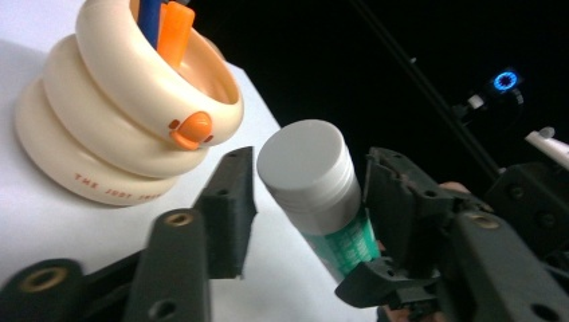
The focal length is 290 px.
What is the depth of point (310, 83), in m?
1.185
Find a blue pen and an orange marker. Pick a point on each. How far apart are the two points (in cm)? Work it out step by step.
Blue pen: at (146, 24), depth ≈ 16.1 cm
Orange marker: at (179, 16), depth ≈ 16.9 cm
Gap across the image ≈ 1.7 cm
Depth gap = 16.9 − 16.1 = 0.8 cm
Distance = √(gap across the image² + depth gap²) = √(1.7² + 0.8²) = 1.9 cm
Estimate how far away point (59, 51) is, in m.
0.148
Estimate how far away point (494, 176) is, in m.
0.942
